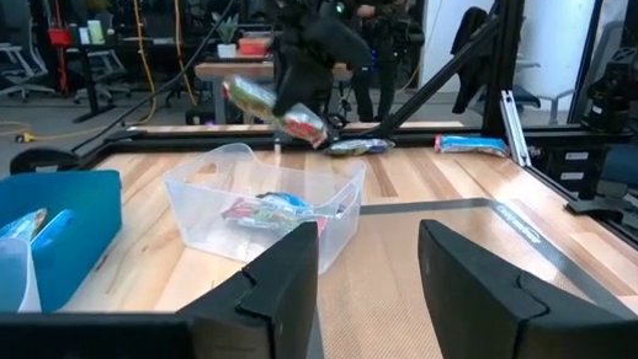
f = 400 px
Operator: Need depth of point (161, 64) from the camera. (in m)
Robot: Around 3.810 m
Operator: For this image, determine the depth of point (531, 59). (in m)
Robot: Around 3.276 m
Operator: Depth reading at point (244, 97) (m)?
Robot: Around 0.434 m
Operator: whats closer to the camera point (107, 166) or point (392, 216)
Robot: Point (392, 216)
